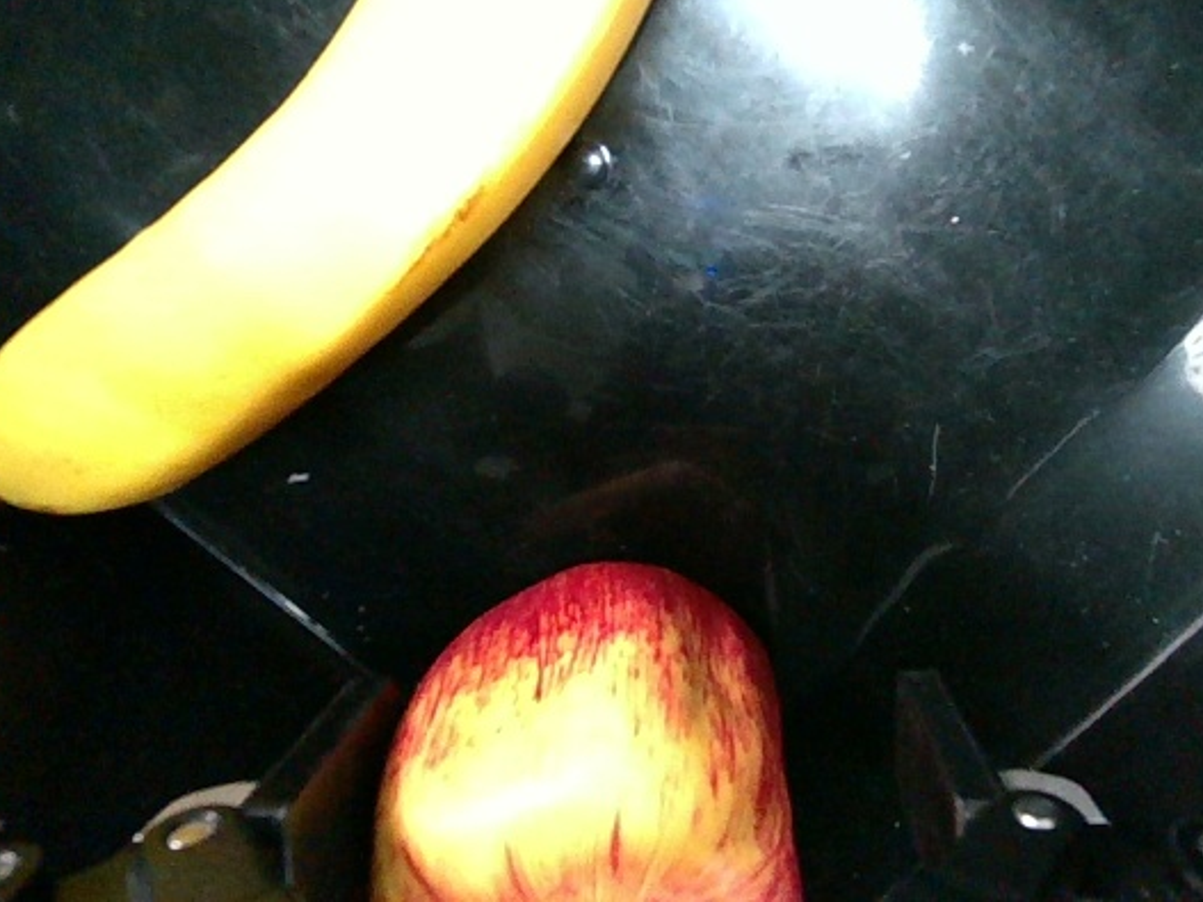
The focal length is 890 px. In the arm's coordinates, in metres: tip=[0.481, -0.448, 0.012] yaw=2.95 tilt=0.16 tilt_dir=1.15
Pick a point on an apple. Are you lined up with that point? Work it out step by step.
Apple: pixel (587, 752)
Where the gripper would land: (660, 644)
Gap right in the picture ≈ -0.004 m
Gap up in the picture ≈ 0.021 m (measured parallel to the ground, though from here the point appears below the landing spot)
Picture right, in the arm's axes = (cos(yaw), sin(yaw)) = (cos(2.95), sin(2.95)) = (-0.982, 0.190)
Picture up, in the arm's axes = (-sin(yaw), cos(yaw)) = (-0.190, -0.982)
Move = gap right × picture right + gap up × picture up = -0.004 × (-0.982, 0.190) + 0.021 × (-0.190, -0.982) = (0.000, -0.021) m
Target = tip + move = (0.481, -0.448) + (0.000, -0.021) = (0.481, -0.469) m
Length of the move = √(0.000² + (-0.021)²) = 0.021 m
Lined up (within 0.02 m)? 0.021 ≥ 0.02, so no
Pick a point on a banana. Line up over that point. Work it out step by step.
Banana: pixel (489, 28)
Where the gripper would land: (660, 644)
Gap right in the picture ≈ -0.016 m
Gap up in the picture ≈ 0.116 m
Picture right, in the arm's axes = (cos(yaw), sin(yaw)) = (cos(2.95), sin(2.95)) = (-0.982, 0.190)
Picture up, in the arm's axes = (-sin(yaw), cos(yaw)) = (-0.190, -0.982)
Move = gap right × picture right + gap up × picture up = -0.016 × (-0.982, 0.190) + 0.116 × (-0.190, -0.982) = (-0.006, -0.117) m
Target = tip + move = (0.481, -0.448) + (-0.006, -0.117) = (0.475, -0.565) m
Length of the move = √((-0.006)² + (-0.117)²) = 0.117 m
Lined up to begin with (within 0.02 m)? 0.117 ≥ 0.02, so no
